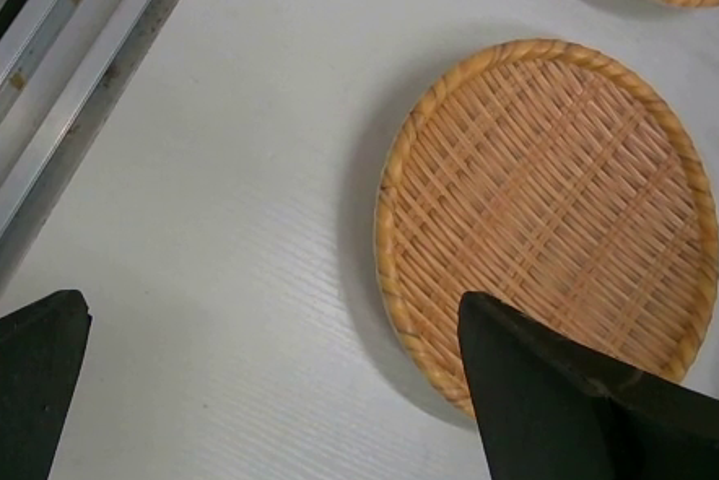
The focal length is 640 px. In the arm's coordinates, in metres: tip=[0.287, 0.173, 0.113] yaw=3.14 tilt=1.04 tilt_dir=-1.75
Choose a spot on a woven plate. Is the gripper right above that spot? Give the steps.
Woven plate: at (545, 186)
Spot straight below the gripper: (216, 311)
Offset right in the picture ≈ 0.146 m
Offset up in the picture ≈ 0.055 m
Picture right, in the arm's axes = (cos(yaw), sin(yaw)) = (cos(3.14), sin(3.14)) = (-1.000, 0.002)
Picture up, in the arm's axes = (-sin(yaw), cos(yaw)) = (-0.002, -1.000)
Move = offset right · picture right + offset up · picture up = 0.146 · (-1.000, 0.002) + 0.055 · (-0.002, -1.000) = (-0.146, -0.055) m
Target = tip + move = (0.287, 0.173) + (-0.146, -0.055) = (0.141, 0.118) m
Length of the move = √((-0.146)² + (-0.055)²) = 0.156 m
Lined up (within 0.02 m)? 0.156 ≥ 0.02, so no
